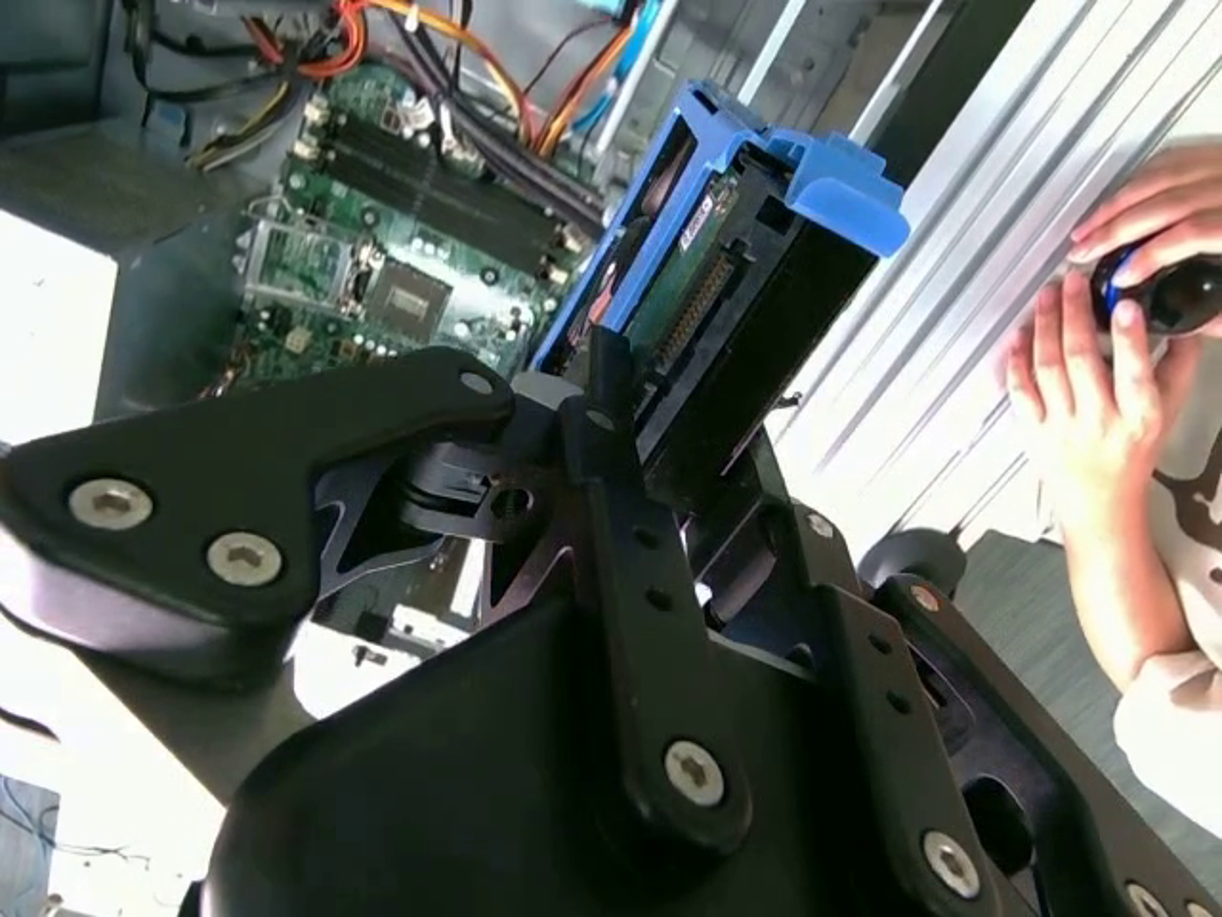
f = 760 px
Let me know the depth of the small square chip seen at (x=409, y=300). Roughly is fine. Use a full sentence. The camera is separated from the small square chip seen at (x=409, y=300) by 18 inches.
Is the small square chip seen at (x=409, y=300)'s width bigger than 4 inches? No
